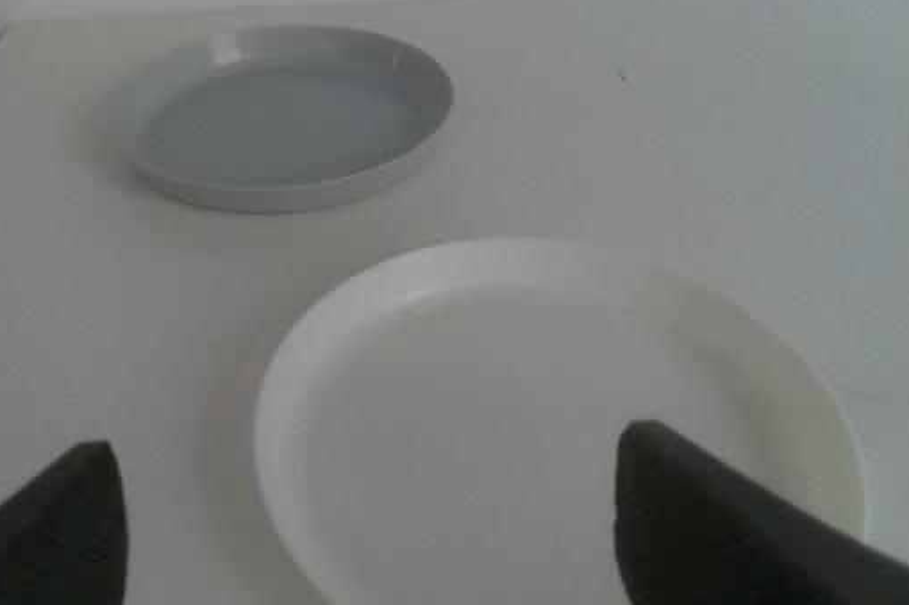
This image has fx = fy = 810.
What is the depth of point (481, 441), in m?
0.288
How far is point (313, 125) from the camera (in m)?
0.473
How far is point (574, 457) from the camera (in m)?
0.280
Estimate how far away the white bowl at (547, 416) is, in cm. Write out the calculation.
Actual size: about 19.5 cm
Edges: (256, 422), (845, 422)
Size in pixels = 845 - 256 = 589 px
Distance = focal length * actual size / size in pixels = 810 * 19.5 / 589 = 26.8 cm
